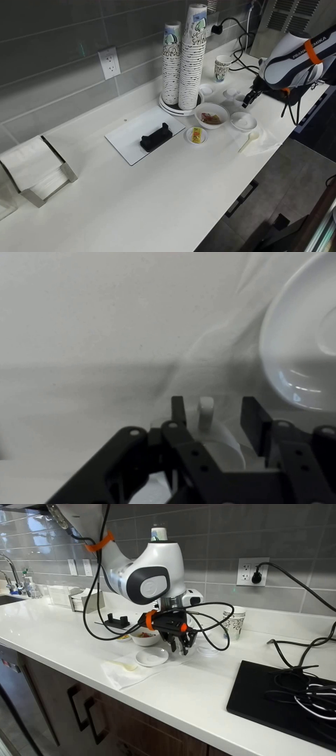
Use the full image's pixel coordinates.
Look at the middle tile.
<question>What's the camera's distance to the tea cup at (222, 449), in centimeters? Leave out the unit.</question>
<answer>16.2</answer>
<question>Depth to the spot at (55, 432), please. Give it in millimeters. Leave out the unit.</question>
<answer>232</answer>
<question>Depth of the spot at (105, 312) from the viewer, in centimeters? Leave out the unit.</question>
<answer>17.4</answer>
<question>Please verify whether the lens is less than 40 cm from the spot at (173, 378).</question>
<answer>Yes</answer>
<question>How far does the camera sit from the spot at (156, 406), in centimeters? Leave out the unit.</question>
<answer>21.2</answer>
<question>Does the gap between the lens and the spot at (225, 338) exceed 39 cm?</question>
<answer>No</answer>
